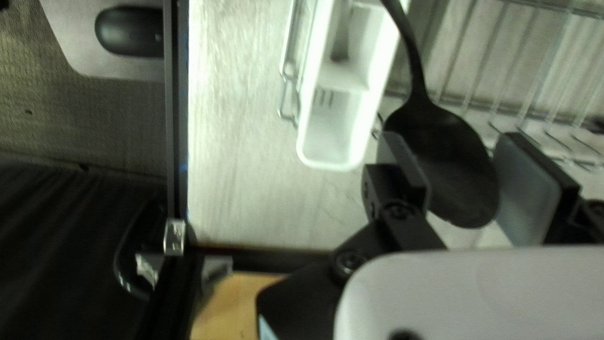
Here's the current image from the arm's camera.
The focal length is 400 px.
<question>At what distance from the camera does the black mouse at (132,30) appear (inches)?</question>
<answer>19.9 inches.</answer>
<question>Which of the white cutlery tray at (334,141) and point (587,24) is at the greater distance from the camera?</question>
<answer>Point (587,24).</answer>
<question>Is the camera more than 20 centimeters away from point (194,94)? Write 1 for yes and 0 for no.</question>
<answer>1</answer>
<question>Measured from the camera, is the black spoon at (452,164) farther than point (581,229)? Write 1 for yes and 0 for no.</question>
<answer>1</answer>
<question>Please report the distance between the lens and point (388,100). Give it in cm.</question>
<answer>35.1 centimeters.</answer>
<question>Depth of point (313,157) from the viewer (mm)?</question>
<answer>263 millimeters.</answer>
